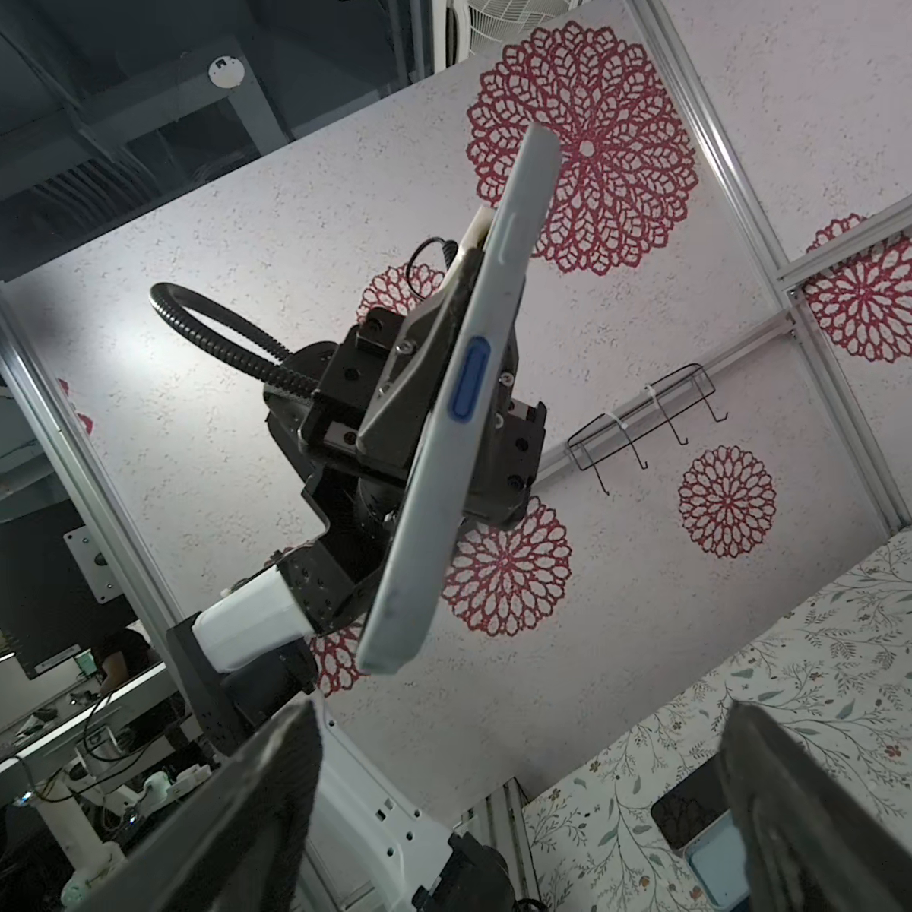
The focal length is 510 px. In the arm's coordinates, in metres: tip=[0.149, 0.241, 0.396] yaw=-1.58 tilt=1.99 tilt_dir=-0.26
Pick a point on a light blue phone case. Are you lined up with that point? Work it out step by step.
Light blue phone case: pixel (470, 411)
Spot straight below the gripper: (519, 734)
Error right in the image ≈ 0.019 m (measured parallel to the ground, though from here the point appears left of the landing spot)
Error up in the image ≈ 0.013 m
Image right, in the arm's axes = (cos(yaw), sin(yaw)) = (cos(-1.58), sin(-1.58)) = (-0.009, -1.000)
Image up, in the arm's axes = (-sin(yaw), cos(yaw)) = (1.000, -0.009)
Move = error right × image right + error up × image up = 0.019 × (-0.009, -1.000) + 0.013 × (1.000, -0.009) = (0.013, -0.019) m
New position = tip + move = (0.149, 0.241) + (0.013, -0.019) = (0.162, 0.222) m
Length of the move = √(0.013² + (-0.019)²) = 0.023 m
Lined up (within 0.02 m)? 0.023 ≥ 0.02, so no
